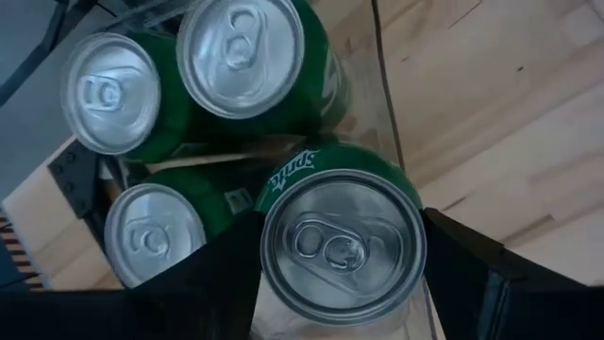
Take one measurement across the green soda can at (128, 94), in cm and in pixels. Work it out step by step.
Physical size ≈ 6.1 cm
Edges: (98, 33), (161, 159)
Size in the image = √((161 - 98)² + (159 - 33)²) = 141 px
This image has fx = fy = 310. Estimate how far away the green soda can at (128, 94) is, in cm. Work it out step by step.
Distance from the camera = focal length · physical size / size in the image = 310 · 6.1 / 141 = 13.4 cm
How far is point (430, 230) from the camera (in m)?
0.090
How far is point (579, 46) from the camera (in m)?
0.198
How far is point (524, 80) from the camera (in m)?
0.207
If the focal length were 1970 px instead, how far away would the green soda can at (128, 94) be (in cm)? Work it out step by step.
Distance from the camera = focal length · physical size / size in the image = 1970 · 6.1 / 141 = 85.2 cm
